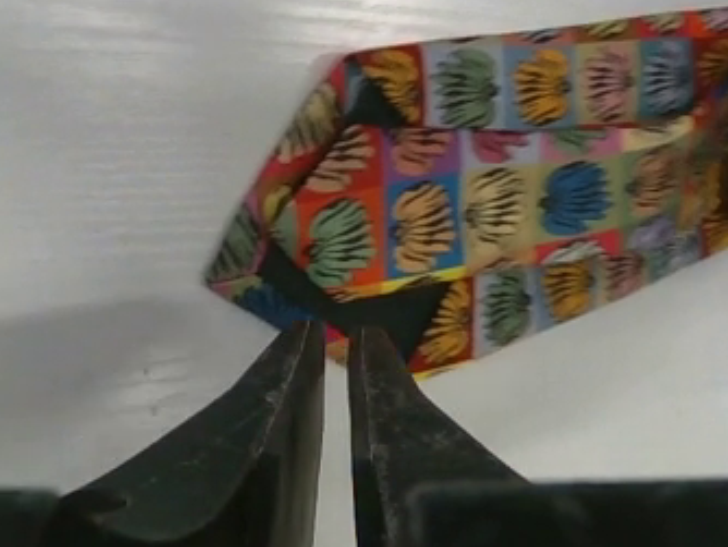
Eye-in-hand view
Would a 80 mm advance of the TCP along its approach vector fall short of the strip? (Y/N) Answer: N
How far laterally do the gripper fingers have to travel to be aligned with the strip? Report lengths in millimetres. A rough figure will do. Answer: Right 56 mm
